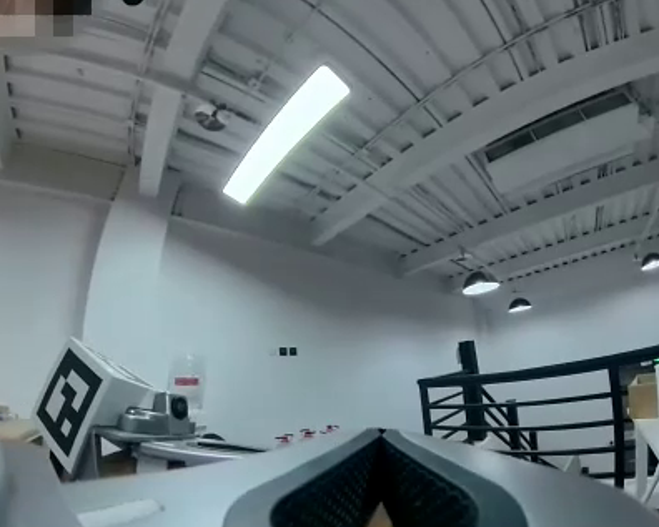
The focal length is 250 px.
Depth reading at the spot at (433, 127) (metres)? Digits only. 2.0
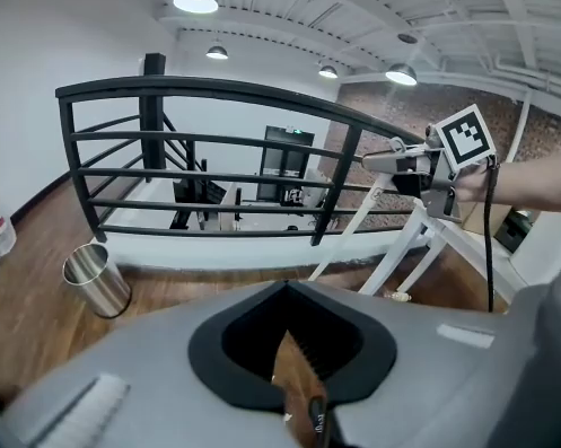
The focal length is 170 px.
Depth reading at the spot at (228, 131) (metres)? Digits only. 5.0
